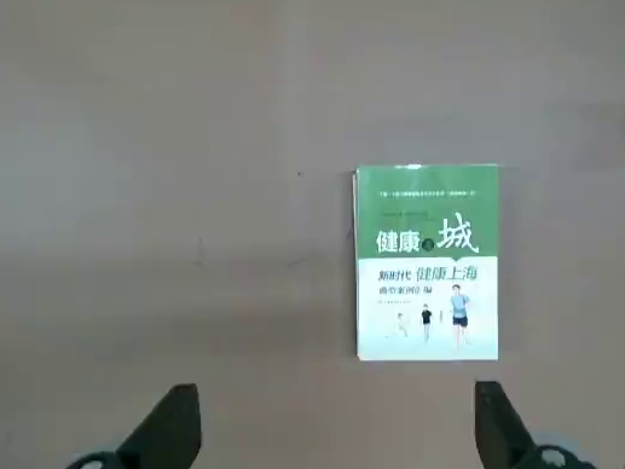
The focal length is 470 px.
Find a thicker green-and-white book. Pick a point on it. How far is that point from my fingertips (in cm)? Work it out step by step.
Where the fingertips would meet: at (340, 384), depth ≈ 15.6 cm
Thicker green-and-white book: at (426, 261), depth ≈ 57.7 cm
Ahead = object depth - fingertip depth = 57.7 - 15.6 = 42.1 cm
Right of the fingertips ≈ 8.2 cm
Down from the fingertips ≈ -0.4 cm
Straight-line distance = √(ahead² + right² + down²) = √(42.1² + 8.2² + (-0.4)²) = 42.9 cm
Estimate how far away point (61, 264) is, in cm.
60.7
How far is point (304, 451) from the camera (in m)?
0.624
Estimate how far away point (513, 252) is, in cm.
61.9
